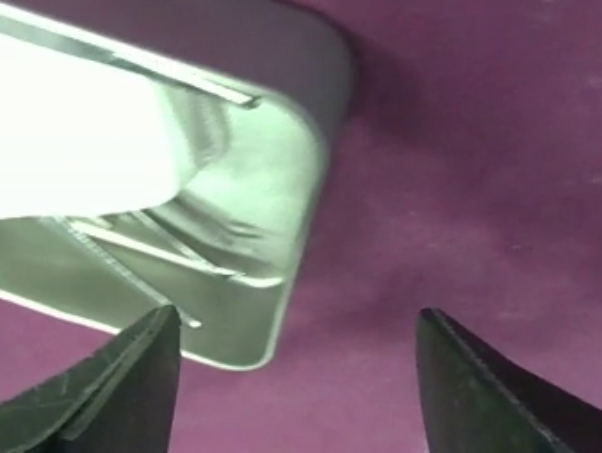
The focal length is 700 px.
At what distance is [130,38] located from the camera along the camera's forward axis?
0.127 m

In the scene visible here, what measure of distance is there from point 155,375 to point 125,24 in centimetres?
6.4

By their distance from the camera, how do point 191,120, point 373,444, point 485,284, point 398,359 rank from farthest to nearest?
point 373,444, point 398,359, point 485,284, point 191,120

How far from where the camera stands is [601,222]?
5.99 inches

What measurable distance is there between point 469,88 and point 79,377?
0.090 metres

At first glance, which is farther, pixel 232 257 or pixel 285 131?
pixel 232 257

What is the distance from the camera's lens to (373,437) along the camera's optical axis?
0.768 feet

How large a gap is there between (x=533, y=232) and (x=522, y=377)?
6.3cm

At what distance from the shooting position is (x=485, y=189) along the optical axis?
0.154 metres

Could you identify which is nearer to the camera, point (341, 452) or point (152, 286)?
point (152, 286)

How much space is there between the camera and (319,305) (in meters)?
0.195

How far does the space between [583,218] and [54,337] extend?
6.96 inches

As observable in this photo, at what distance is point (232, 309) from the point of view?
0.626 ft

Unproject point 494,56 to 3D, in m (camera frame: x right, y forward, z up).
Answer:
(0.037, 0.133, 0.032)

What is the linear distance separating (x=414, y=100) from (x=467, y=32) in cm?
1.8

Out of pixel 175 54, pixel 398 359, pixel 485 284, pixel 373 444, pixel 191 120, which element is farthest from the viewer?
pixel 373 444

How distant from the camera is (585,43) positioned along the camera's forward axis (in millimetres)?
127

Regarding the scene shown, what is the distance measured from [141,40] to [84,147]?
0.037 meters

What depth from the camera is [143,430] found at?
116 millimetres

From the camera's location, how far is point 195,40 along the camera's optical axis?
128 millimetres

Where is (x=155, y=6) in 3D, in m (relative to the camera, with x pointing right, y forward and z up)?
(-0.027, 0.131, 0.041)

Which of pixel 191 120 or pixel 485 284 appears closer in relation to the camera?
pixel 191 120

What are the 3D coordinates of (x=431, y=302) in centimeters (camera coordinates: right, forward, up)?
(3.4, 18.3, -2.0)
